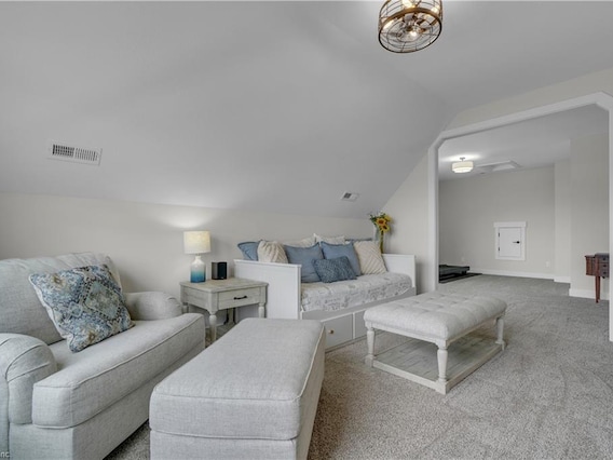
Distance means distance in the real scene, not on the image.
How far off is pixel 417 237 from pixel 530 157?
11.5ft

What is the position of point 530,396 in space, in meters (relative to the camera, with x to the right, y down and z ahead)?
(1.33, 0.98, 1.79)

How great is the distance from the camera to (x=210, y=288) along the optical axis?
243cm

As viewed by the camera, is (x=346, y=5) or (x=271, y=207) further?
(x=271, y=207)

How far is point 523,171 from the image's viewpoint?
22.6 ft

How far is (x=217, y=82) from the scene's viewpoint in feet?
7.37

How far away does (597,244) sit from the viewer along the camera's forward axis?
4.73m

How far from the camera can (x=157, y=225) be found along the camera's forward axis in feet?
9.10

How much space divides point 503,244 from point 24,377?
8.26m

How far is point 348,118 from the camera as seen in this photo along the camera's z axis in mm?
3099

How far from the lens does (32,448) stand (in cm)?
119

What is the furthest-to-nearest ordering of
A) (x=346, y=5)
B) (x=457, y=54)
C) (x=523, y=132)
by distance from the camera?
(x=523, y=132) → (x=457, y=54) → (x=346, y=5)

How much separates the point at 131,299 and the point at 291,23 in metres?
2.14

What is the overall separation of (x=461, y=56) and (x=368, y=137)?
1146 millimetres

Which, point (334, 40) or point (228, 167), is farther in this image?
point (228, 167)

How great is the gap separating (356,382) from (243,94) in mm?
2220

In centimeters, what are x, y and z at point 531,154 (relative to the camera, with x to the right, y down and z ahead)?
(422, -141, 568)

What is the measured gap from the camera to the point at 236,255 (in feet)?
10.9

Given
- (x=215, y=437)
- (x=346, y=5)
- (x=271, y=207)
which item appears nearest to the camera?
(x=215, y=437)

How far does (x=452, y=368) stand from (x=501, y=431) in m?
0.71

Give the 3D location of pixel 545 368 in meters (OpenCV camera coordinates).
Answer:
(1.71, 0.99, 2.16)

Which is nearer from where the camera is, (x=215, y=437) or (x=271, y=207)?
(x=215, y=437)

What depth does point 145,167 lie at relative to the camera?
8.15 feet
